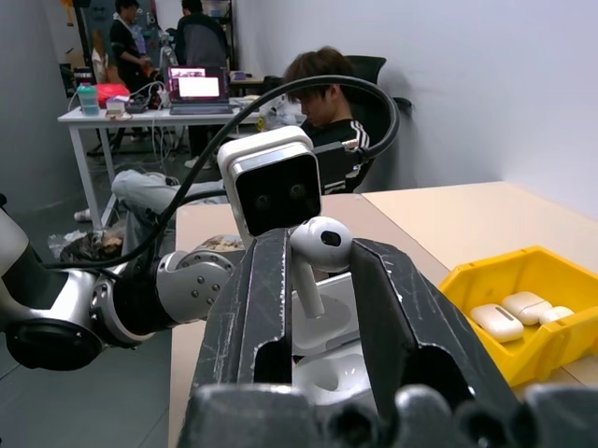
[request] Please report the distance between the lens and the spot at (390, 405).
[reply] About 2.7 in.
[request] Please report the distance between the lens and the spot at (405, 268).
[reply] About 3.0 in.
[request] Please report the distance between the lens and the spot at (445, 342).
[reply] About 2.4 in.
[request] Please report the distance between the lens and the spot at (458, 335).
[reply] About 2.5 in.
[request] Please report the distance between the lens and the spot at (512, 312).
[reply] About 16.3 in.
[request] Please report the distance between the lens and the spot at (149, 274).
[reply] About 10.7 in.
